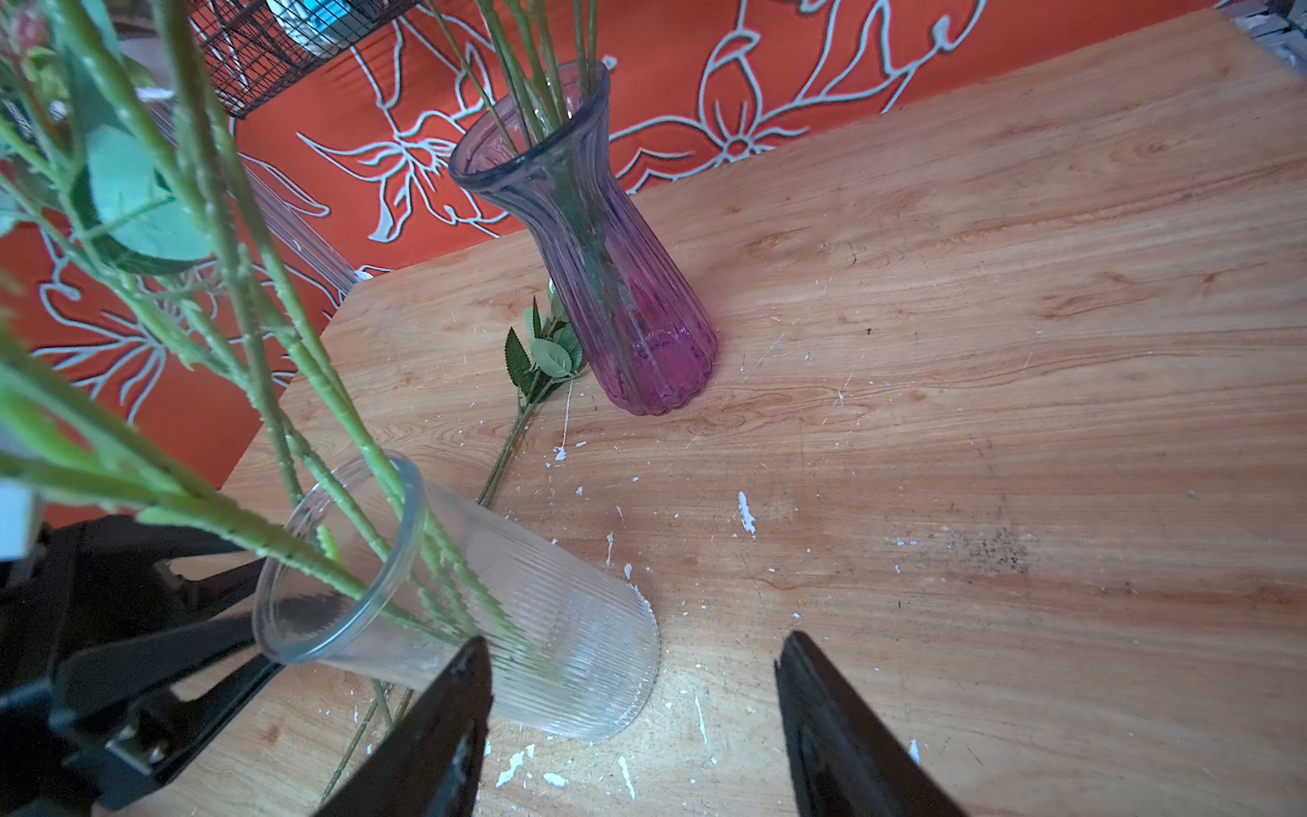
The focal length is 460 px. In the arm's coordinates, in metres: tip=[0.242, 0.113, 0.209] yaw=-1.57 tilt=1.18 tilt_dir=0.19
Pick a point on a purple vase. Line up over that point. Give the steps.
Purple vase: at (637, 316)
Going straight down, the gripper lands at: (796, 731)
Error right in the picture ≈ -0.045 m
Error up in the picture ≈ 0.219 m
Picture right, in the arm's axes = (cos(yaw), sin(yaw)) = (cos(-1.57), sin(-1.57)) = (0.001, -1.000)
Picture up, in the arm's axes = (-sin(yaw), cos(yaw)) = (1.000, 0.001)
Move = error right × picture right + error up × picture up = -0.045 × (0.001, -1.000) + 0.219 × (1.000, 0.001) = (0.219, 0.045) m
New position = tip + move = (0.242, 0.113) + (0.219, 0.045) = (0.461, 0.158) m
Length of the move = √(0.219² + 0.045²) = 0.224 m
Lined up before moving (within 0.02 m)? 0.224 ≥ 0.02, so no
